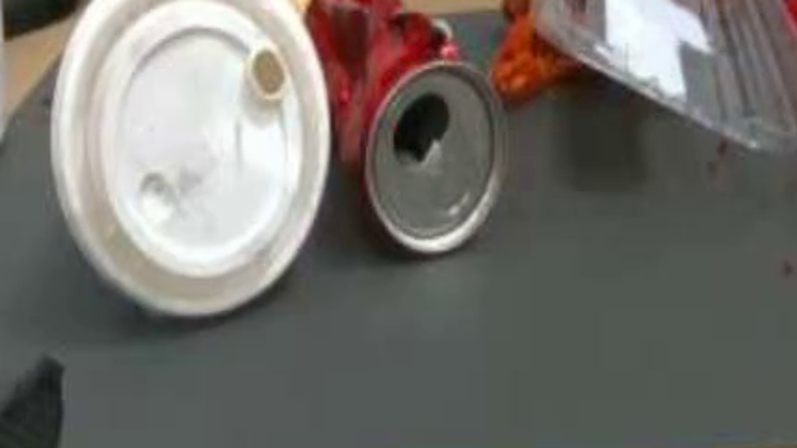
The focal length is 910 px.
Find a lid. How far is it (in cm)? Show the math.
Position in the image: (190, 110)
Edges: (52, 132), (329, 132)
Size in the image = 329 - 52 = 277 px
Actual size ≈ 8.7 cm
Depth = focal length * actual size / size in the image = 910 * 8.7 / 277 = 28.6 cm
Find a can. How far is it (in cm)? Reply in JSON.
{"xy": [413, 114], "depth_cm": 31.6}
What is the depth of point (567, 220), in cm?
34.3
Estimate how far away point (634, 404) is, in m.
0.249
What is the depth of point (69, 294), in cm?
32.6
